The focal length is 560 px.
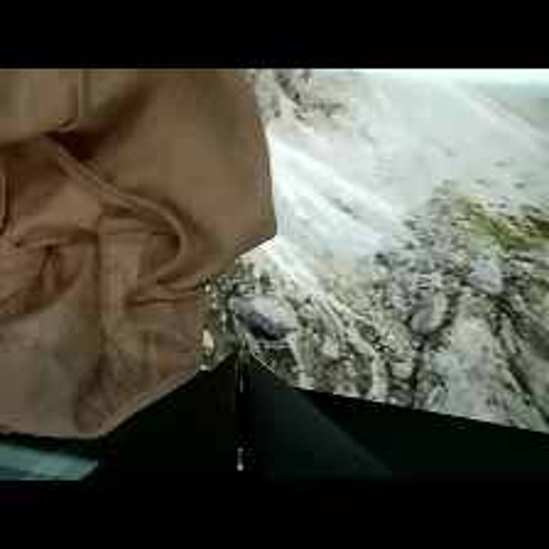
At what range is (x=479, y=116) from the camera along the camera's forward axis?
28.7 cm

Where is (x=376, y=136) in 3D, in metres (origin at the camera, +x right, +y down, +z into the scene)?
(0.073, -0.089, 0.297)

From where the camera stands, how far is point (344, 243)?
301mm

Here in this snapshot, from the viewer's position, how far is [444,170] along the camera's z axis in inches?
11.46

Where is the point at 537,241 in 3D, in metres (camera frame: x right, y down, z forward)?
(0.151, -0.032, 0.285)

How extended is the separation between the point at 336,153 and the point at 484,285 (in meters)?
0.103

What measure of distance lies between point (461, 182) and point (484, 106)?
0.039 m

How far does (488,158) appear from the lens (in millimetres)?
287

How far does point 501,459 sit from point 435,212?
13.3 centimetres

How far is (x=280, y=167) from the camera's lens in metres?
0.304

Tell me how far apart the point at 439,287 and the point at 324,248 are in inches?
2.48

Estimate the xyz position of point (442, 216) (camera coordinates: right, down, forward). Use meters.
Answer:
(0.106, -0.046, 0.292)

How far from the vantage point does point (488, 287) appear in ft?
0.950

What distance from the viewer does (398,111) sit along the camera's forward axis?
0.965 ft

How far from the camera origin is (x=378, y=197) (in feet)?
0.976

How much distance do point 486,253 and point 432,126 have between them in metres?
0.072

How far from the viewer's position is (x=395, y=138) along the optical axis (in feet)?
0.968

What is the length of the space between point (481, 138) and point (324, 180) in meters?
0.081
